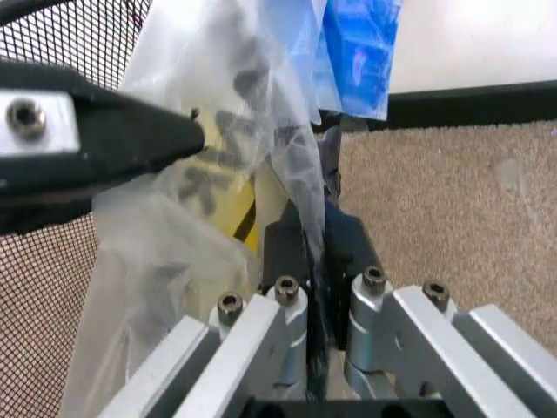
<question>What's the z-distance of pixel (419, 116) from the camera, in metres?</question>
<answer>Pixel (419, 116) sits about 0.435 metres away.</answer>
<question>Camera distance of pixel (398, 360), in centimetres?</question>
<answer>Close to 7.9 centimetres.</answer>
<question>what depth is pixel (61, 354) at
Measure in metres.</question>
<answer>Close to 0.419 metres.</answer>
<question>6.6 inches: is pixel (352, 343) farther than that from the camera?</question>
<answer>No.</answer>
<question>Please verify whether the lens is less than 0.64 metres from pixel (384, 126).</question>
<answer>Yes.</answer>
